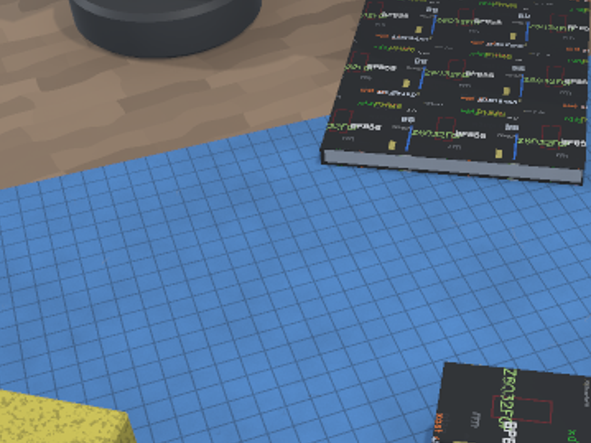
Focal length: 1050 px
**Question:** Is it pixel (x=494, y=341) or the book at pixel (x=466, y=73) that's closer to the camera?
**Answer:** pixel (x=494, y=341)

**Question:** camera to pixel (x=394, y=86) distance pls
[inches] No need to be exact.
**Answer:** Around 27 inches.

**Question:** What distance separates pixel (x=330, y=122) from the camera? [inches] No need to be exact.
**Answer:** It's about 26 inches away.

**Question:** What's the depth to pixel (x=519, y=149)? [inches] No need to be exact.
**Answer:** I'd estimate 25 inches.

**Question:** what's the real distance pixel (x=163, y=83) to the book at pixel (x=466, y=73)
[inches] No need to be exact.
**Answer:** 8 inches

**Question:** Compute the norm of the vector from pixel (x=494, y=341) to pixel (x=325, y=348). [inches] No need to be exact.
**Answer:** approx 3 inches

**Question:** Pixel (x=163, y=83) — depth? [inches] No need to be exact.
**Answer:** It's 29 inches away.

